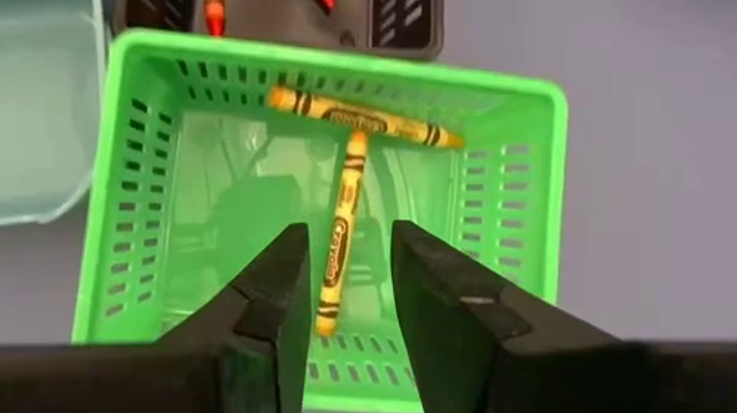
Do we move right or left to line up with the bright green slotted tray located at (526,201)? Right.
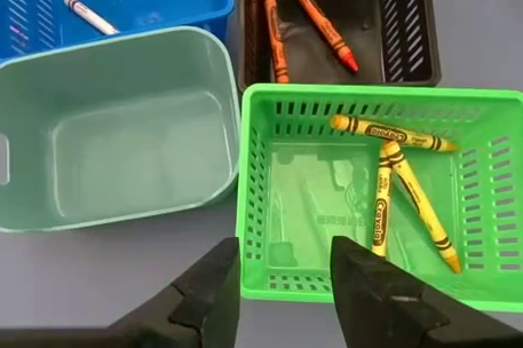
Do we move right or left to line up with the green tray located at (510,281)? Right.
